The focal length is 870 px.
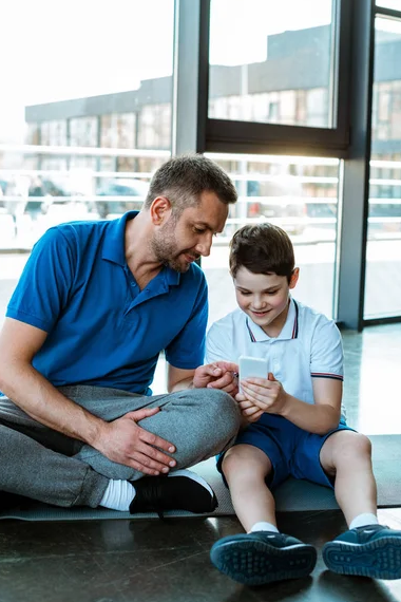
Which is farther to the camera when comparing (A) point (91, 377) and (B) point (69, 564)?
(A) point (91, 377)

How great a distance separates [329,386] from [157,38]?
268 cm

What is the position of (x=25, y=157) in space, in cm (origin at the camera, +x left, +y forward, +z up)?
(84, 418, 69)

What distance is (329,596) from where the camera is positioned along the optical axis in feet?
5.82

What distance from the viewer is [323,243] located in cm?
538

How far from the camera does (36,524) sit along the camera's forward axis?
7.06 feet

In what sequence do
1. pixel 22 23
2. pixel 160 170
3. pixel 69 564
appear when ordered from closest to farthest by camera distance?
pixel 69 564 < pixel 160 170 < pixel 22 23

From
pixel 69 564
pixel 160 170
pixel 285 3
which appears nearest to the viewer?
pixel 69 564

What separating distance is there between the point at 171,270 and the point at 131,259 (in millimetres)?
114

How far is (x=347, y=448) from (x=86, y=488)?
26.2 inches

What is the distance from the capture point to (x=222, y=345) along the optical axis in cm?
237

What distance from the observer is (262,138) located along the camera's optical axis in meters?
4.79

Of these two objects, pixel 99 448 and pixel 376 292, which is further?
pixel 376 292

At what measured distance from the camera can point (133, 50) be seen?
433cm

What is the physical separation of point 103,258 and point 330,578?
0.98 meters

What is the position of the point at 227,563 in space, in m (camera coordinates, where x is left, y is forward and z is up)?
(-0.05, 1.74, -0.53)

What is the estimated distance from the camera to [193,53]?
4301mm

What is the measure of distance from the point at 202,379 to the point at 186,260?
1.04 feet

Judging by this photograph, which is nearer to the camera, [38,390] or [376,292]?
[38,390]

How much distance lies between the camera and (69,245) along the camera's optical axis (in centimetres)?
224

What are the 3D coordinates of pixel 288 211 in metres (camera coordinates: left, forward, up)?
(-0.53, 5.26, 0.54)

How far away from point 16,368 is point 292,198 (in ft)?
11.0

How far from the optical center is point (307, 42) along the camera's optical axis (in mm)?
5038
